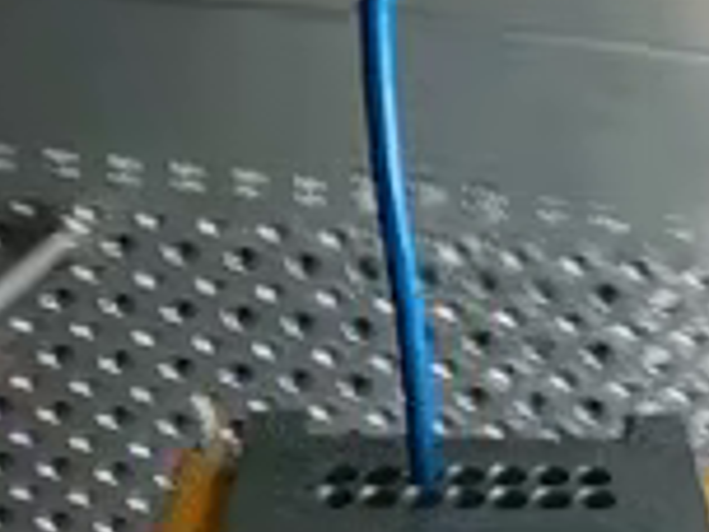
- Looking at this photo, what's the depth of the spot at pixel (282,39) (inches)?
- 17.4in
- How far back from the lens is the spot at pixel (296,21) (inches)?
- 17.3in
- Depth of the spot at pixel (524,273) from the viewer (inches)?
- 17.9in
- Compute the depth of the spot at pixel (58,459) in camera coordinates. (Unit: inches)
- 19.2in
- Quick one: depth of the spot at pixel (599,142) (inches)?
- 17.4in
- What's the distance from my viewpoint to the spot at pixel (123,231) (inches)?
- 18.2in
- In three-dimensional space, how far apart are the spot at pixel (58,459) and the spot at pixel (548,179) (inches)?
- 7.6in
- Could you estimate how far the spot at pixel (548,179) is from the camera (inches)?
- 17.6in
